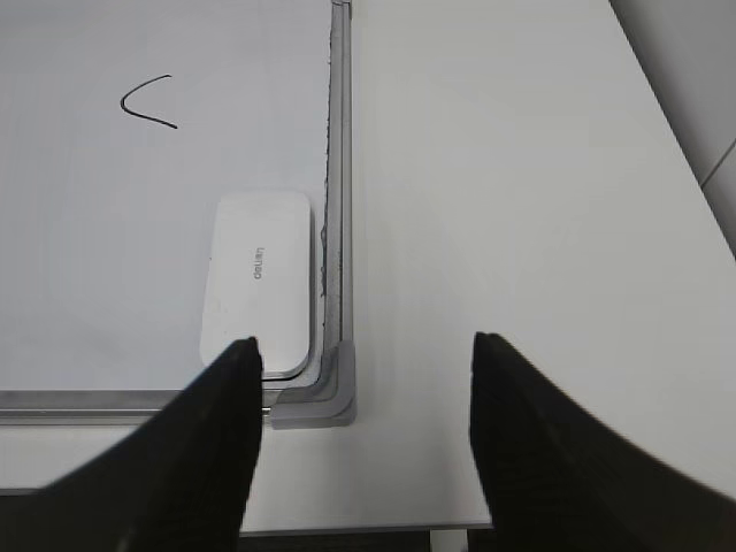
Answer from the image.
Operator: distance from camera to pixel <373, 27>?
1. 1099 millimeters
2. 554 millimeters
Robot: 2
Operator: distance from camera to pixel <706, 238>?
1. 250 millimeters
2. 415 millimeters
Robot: 2
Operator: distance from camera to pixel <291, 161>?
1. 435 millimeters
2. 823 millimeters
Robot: 1
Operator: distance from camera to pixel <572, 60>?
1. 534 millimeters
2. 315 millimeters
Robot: 1
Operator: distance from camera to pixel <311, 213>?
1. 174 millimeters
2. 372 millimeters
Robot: 2
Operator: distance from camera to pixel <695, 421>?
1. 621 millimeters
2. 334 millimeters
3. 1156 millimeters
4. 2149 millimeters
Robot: 2
